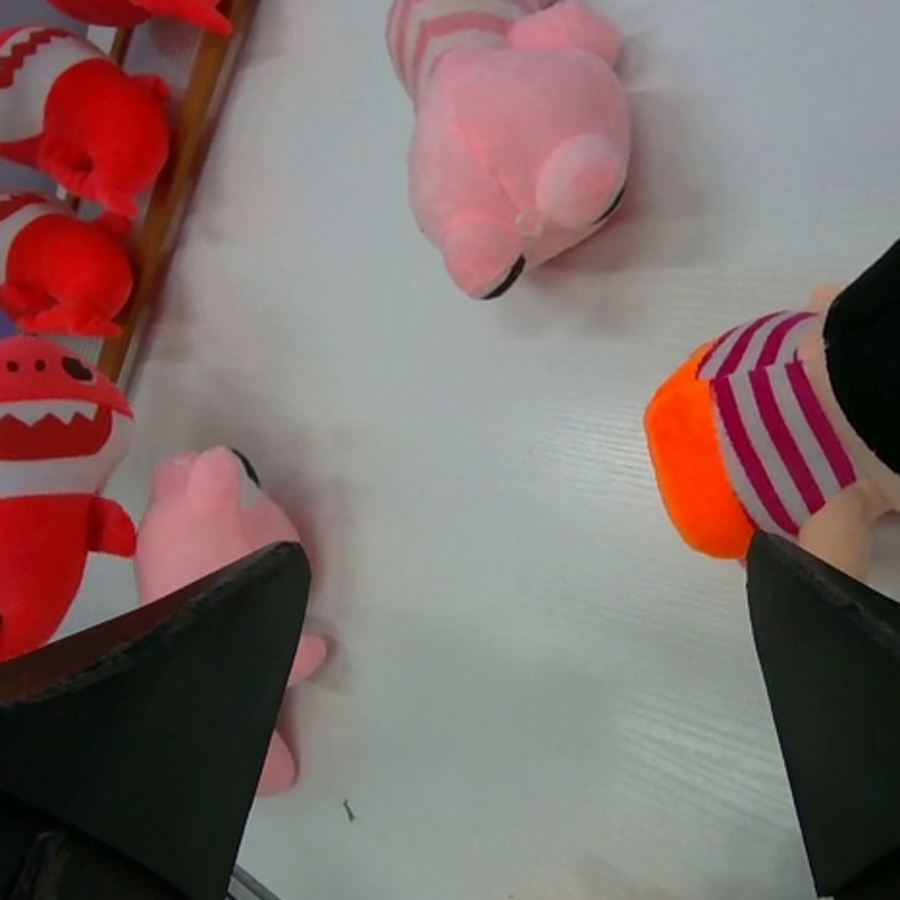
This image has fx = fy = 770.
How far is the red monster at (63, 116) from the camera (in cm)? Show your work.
Actual size ~ 10.4 cm
Edge pixels: (37, 169), (98, 48)
Size in the image = sqrt((98 - 37)**2 + (169 - 48)**2) = 136 px
Depth = focal length * actual size / size in the image = 770 * 10.4 / 136 = 58.9 cm
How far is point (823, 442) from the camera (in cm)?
22.5
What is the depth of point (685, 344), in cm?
33.5
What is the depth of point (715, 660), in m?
0.309
